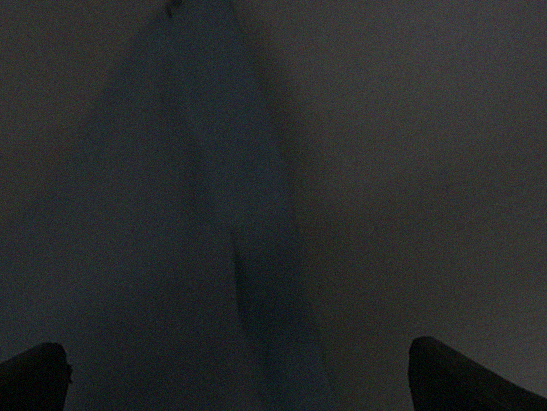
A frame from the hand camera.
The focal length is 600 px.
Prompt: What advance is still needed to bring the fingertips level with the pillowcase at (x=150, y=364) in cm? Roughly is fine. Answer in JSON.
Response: {"value_cm": 8}

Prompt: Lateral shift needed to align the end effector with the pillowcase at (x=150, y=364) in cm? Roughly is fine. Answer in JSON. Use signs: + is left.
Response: {"left_cm": 5}

